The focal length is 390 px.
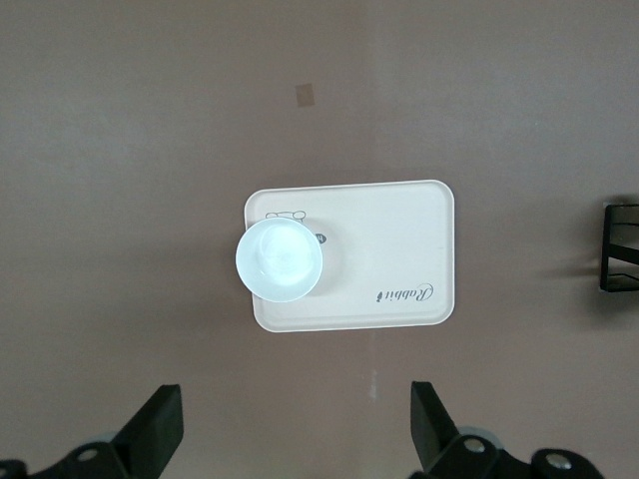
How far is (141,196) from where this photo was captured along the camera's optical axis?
57.7cm

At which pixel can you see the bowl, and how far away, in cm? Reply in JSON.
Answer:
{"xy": [281, 259], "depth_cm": 57.1}

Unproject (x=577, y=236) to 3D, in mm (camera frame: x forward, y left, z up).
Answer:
(572, -380, 12)

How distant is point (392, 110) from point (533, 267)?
0.317 meters

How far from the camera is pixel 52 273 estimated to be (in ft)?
1.974

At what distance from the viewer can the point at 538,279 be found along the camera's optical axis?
1.919ft

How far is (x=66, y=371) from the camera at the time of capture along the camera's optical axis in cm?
63.1

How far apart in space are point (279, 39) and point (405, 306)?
429 millimetres

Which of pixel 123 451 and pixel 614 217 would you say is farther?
pixel 614 217

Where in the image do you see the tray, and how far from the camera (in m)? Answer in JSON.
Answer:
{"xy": [399, 240], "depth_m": 0.578}

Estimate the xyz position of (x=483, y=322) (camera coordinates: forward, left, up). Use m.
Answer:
(0.599, -0.250, -0.123)

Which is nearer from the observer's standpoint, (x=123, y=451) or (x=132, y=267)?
(x=123, y=451)

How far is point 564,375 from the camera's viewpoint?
61.1 centimetres

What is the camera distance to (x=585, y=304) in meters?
0.590

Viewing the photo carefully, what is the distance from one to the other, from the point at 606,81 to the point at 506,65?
0.141 m

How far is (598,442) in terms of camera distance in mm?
629

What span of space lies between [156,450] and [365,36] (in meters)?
0.549

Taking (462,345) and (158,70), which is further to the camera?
(462,345)

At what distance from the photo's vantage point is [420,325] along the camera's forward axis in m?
0.601
